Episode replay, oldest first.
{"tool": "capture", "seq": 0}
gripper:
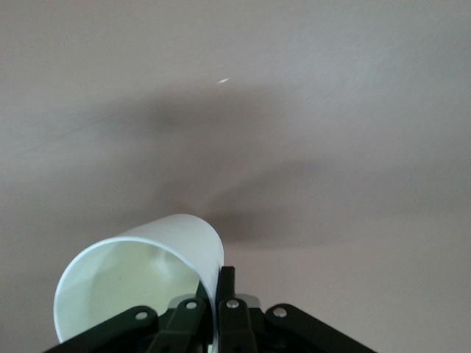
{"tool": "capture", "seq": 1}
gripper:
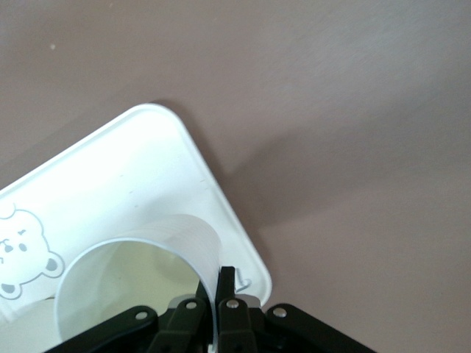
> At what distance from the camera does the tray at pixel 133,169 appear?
Somewhere near 26.3 cm.
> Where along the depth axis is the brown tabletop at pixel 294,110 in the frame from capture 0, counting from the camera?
About 21.5 cm from the camera.
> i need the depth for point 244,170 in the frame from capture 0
Maybe 23.0 cm.
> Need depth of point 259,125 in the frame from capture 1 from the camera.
Estimated at 24.7 cm.
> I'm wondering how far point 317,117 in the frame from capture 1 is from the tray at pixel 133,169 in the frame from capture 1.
About 17.1 cm apart.
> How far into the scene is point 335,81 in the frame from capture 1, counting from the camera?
I'd say 23.3 cm.
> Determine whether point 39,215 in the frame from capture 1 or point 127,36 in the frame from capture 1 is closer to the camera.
Point 127,36 in the frame from capture 1 is the nearer one.
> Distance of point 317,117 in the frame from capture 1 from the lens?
The camera is 24.1 cm from point 317,117 in the frame from capture 1.
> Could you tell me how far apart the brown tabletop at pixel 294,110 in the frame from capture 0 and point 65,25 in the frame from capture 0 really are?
Close to 18.3 cm.
